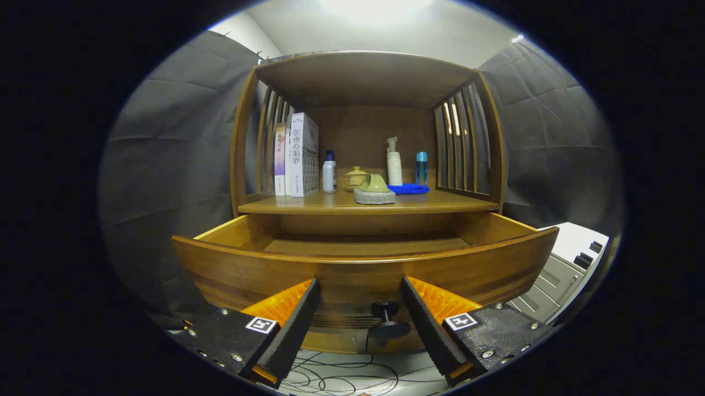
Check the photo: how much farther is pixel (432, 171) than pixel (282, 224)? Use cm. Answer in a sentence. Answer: It's 15.6 centimeters farther away.
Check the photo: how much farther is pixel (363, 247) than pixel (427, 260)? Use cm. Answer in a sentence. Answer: It's 26.5 centimeters farther away.
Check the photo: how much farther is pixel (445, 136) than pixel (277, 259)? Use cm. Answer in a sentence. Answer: It's 37.4 centimeters farther away.
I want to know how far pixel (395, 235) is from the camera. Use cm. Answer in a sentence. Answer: The camera is 46.4 centimeters from pixel (395, 235).
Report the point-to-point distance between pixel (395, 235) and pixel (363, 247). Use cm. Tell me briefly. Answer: Approximately 11.1 centimeters.
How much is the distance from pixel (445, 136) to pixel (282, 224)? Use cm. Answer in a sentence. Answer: They're about 59.5 centimeters apart.
